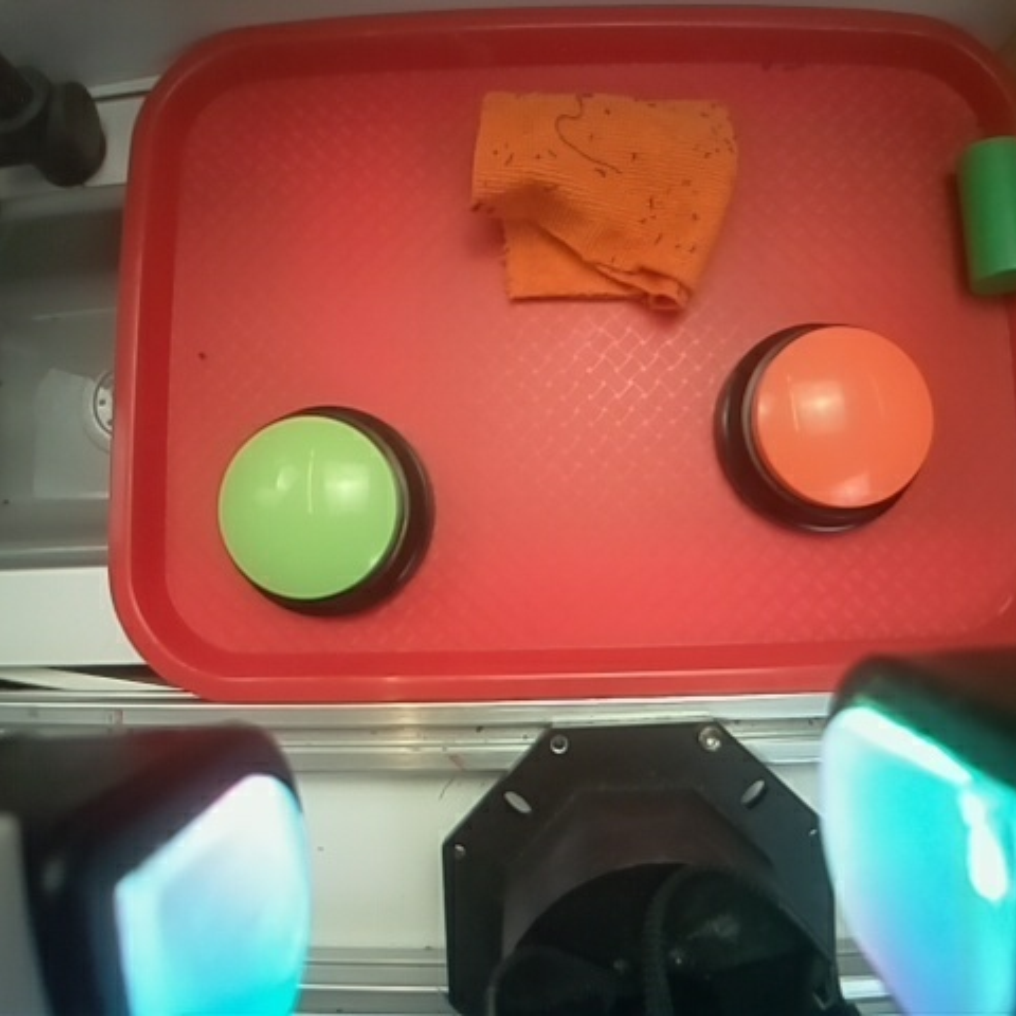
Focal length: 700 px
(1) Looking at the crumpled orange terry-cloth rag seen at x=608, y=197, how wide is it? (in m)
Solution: 0.100 meters
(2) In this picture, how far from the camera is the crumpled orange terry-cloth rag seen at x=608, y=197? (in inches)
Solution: 10.9 inches
